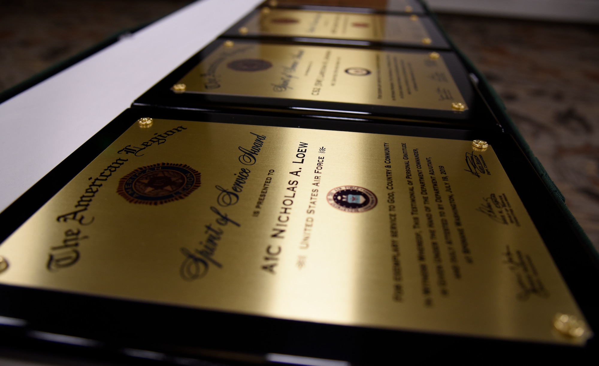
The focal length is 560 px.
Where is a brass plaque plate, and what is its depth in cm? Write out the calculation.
Location: (327, 75)
Edges: (193, 68), (456, 85)
Apparent size = sqrt((456 - 193)^2 + (85 - 68)^2) = 264 px
Physical size: about 22.0 cm
Distance = focal length * physical size / apparent size = 560 * 22.0 / 264 = 46.7 cm
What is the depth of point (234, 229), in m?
0.275
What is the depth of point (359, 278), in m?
0.253
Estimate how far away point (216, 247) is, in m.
0.265
